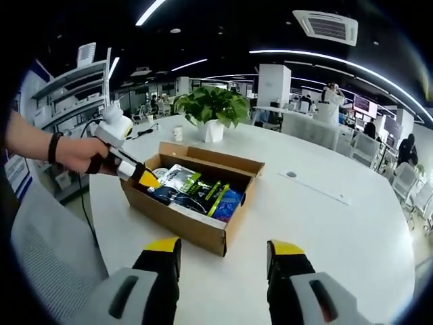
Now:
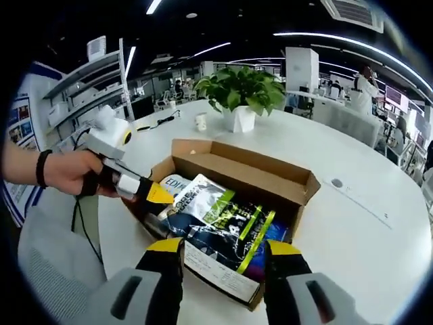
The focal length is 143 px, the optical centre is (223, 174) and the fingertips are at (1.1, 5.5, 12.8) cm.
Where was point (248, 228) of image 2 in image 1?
[211, 193]
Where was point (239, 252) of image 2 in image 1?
[205, 208]
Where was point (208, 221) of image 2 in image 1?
[183, 190]
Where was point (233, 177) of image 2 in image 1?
[203, 164]
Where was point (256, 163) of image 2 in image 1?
[221, 161]
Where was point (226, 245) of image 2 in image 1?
[196, 204]
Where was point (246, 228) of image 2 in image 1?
[209, 193]
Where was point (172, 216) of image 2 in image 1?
[157, 189]
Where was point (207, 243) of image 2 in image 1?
[183, 203]
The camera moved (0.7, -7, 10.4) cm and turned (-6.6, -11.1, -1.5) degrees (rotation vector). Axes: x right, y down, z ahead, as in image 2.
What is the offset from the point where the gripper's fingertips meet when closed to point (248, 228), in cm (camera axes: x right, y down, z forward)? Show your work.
Match in image 1: (211, 193)
Lens distortion: small
With the camera's turn undone = (211, 193) rotated by (6.6, 11.1, 1.5) degrees = (239, 176)
Parallax in y = 176 − 228 = -52 px
Pixels from centre = 176 − 174 = 2 px
Depth = (focal length × move down − pixels from centre × move ahead) ÷ parallax = (143 × (-7) − 2 × 10.4) ÷ (-52) = (-1001 − 20.8) ÷ (-52) = -1021.8 ÷ (-52) = 19.6 cm
Right of the camera ≈ 3.6 cm
Down from the camera ≈ 7.8 cm
From the fingertips = (right, down, depth) − fingertips = (3.6, 7.8, 19.6) − (1.1, 5.5, 12.8) = (2.5, 2.3, 6.8) cm
If I closed now, would that point be between the fingertips? no
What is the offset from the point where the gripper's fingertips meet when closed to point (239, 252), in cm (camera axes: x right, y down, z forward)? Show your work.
Match in image 1: (205, 208)
Lens distortion: too large to triangulate
Depth ≈ 16.6 cm
Right of the camera ≈ 2.2 cm
Down from the camera ≈ 10.1 cm
From the fingertips = (right, down, depth) − fingertips = (2.2, 10.1, 16.6) − (1.1, 5.5, 12.8) = (1.1, 4.6, 3.8) cm
If I closed now, would that point be between the fingertips? no
